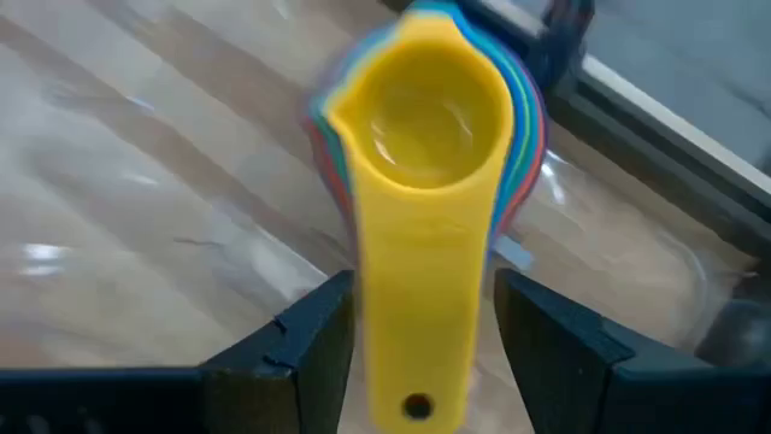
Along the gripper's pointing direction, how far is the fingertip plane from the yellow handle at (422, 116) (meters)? 0.022 m.
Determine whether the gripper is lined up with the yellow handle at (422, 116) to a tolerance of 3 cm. No.
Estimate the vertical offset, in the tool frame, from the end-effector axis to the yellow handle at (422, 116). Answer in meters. Up: 0.043 m.
